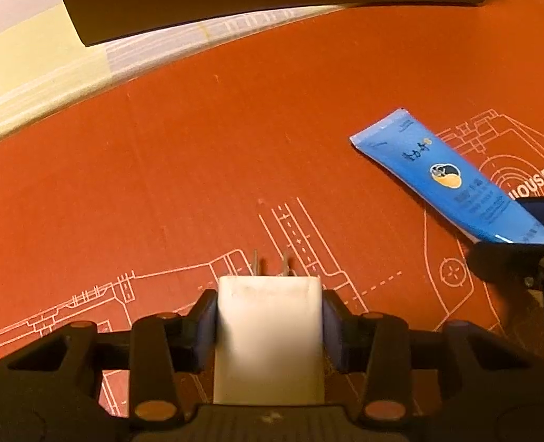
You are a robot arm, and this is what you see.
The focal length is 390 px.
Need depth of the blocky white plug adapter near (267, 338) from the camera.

13.4cm

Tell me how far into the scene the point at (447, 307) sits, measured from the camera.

16.8cm

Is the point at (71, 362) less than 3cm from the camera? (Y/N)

N

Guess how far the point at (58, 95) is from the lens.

22.5cm

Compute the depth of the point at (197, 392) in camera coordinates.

15.0cm

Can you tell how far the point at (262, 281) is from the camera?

14.2cm

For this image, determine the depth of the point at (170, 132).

21.2cm

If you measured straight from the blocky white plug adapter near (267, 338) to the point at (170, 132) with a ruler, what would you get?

13.2cm

